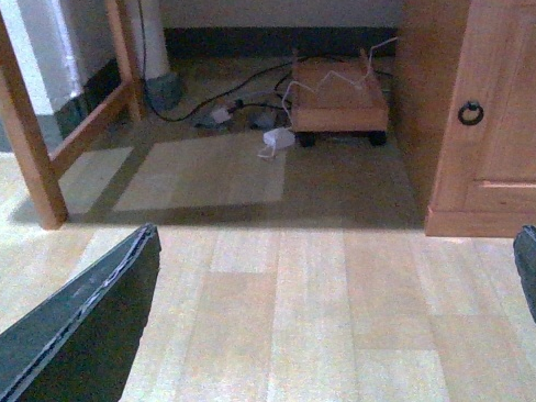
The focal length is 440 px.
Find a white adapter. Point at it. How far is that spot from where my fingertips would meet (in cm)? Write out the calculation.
Where the fingertips would meet: at (332, 241), depth ≈ 10.0 cm
White adapter: at (279, 138), depth ≈ 116.7 cm
Ahead = object depth - fingertip depth = 116.7 - 10.0 = 106.7 cm
Right of the fingertips ≈ -5.7 cm
Down from the fingertips ≈ -3.5 cm
Distance = √(ahead² + right² + down²) = √(106.7² + (-5.7)² + (-3.5)²) = 106.9 cm
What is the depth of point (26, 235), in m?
0.885
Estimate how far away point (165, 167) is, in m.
1.094
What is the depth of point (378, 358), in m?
0.660
